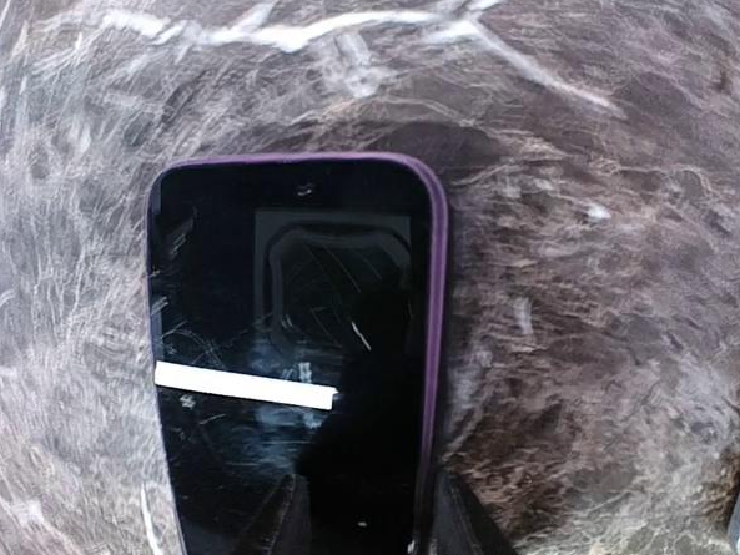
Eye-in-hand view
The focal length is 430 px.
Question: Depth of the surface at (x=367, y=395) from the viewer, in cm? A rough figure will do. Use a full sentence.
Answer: In camera coordinates, the surface at (x=367, y=395) has a depth of 9 cm.

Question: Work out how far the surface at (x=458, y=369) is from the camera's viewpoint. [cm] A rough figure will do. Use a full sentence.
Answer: Relative to the camera, the surface at (x=458, y=369) sits at a depth of 10 cm.

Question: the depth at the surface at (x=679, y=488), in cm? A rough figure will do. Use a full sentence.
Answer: The z-distance from the camera to the surface at (x=679, y=488) is 9 cm.

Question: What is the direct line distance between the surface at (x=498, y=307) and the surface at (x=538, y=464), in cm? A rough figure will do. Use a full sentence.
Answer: The segment joining the surface at (x=498, y=307) and the surface at (x=538, y=464) has a length of 4 cm.

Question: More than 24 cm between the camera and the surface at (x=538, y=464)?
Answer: Nope

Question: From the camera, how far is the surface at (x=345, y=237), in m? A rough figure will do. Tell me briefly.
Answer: The surface at (x=345, y=237) is at a depth of 0.09 m.

